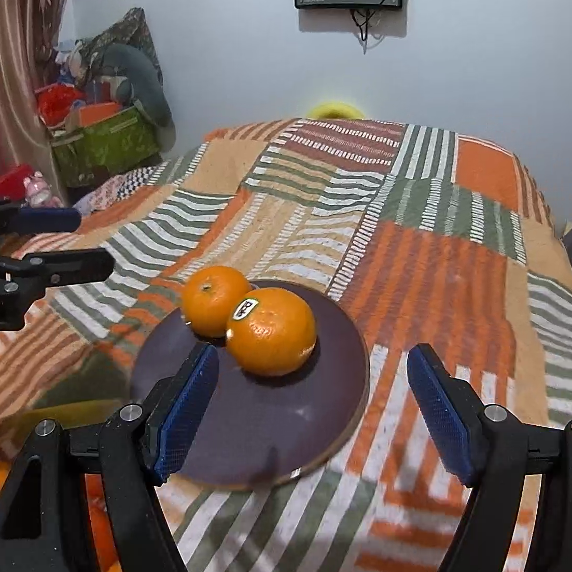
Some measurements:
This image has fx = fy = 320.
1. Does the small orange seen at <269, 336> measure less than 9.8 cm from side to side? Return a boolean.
true
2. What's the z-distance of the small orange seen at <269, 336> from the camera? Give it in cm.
21.4 cm
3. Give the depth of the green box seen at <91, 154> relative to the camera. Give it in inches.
44.7 in
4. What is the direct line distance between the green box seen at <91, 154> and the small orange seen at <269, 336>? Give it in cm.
145.2 cm
